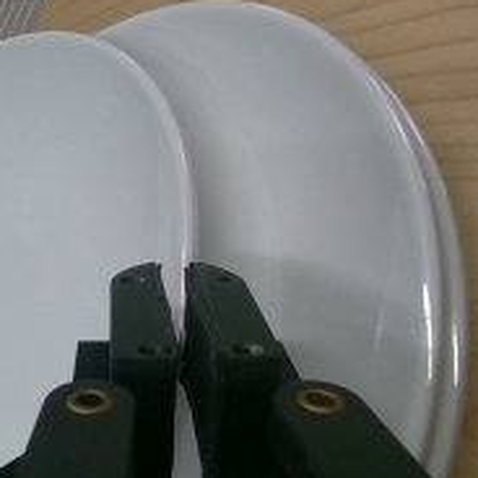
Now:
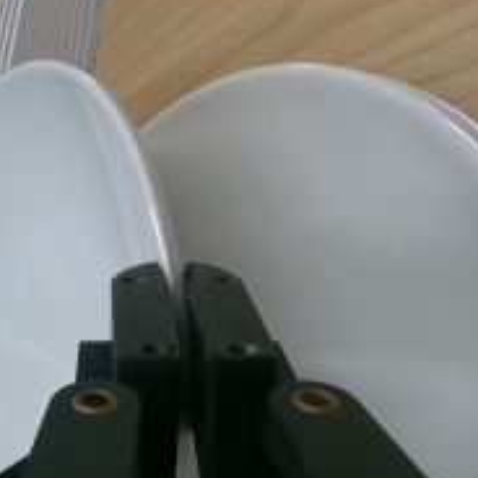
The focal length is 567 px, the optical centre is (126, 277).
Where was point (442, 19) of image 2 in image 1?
[389, 6]
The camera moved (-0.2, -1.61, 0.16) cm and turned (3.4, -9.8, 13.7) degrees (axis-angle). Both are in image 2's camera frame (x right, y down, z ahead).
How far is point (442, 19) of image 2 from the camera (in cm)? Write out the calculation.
Same point in image 1: (389, 6)
Lens distortion: small
Without the rotation = (389, 6) rotated by (-3.4, 9.8, -13.7) degrees = (431, -45)
Shift in y = -45 − 19 = -64 px
Pixels from centre = -45 − 277 = -322 px
Depth = (focal length × move down − pixels from centre × move ahead) ÷ shift = (567 × (-1.61) − (-322) × 0.16) ÷ (-64) = (-912.87 − (-51.52)) ÷ (-64) = -861.35 ÷ (-64) = 13.5 cm
